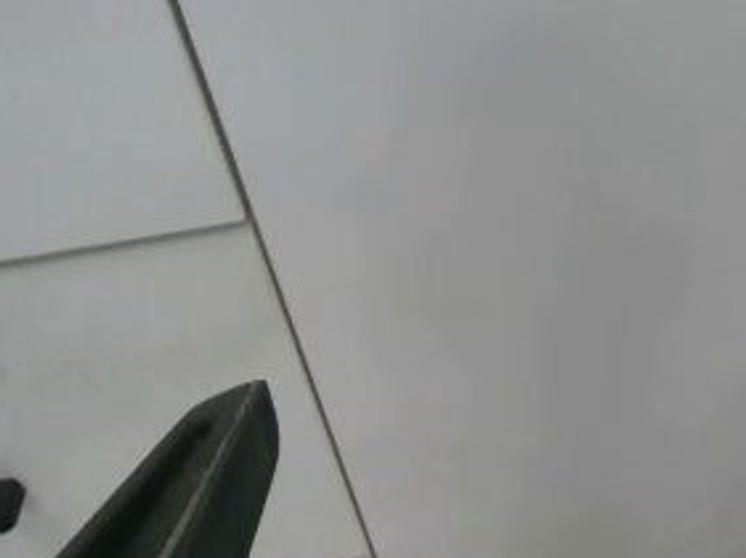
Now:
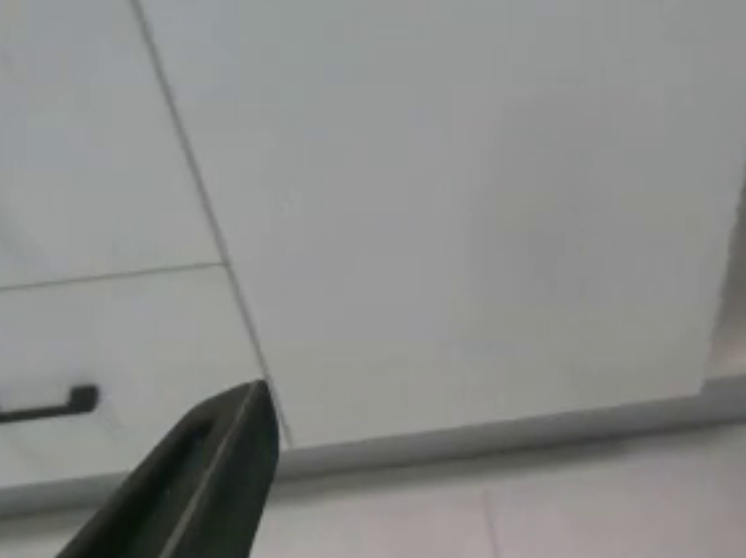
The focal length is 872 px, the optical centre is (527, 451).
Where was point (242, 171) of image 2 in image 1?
[417, 463]
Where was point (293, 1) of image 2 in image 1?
[521, 266]
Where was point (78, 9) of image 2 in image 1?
[200, 307]
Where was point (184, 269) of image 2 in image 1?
out of view
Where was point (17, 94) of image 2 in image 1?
[105, 415]
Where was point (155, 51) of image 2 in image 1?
[309, 344]
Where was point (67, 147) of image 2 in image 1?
hidden
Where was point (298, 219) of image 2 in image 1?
[483, 503]
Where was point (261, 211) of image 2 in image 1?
[435, 501]
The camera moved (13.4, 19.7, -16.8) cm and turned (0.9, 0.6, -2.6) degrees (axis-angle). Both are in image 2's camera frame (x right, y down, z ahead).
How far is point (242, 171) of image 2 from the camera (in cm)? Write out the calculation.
Match in image 1: (417, 463)
Lens distortion: small
Corrected for the turn = (417, 463) rotated by (-0.9, -0.6, 2.6) degrees = (407, 472)
Parallax in y = 472 - 171 = 301 px
Pixels from centre = 472 - 451 = 21 px
Depth = (focal length × move down - pixels from centre × move ahead) / parallax = (872 × 19.7 - 21 × (-16.8)) / 301 = (17178.4 - (-352.8)) / 301 = 17531.2 / 301 = 58.2 cm
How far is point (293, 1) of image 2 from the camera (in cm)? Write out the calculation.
Match in image 1: (521, 266)
Lens distortion: too large to triangulate
Depth by eye ≈ 50.1 cm
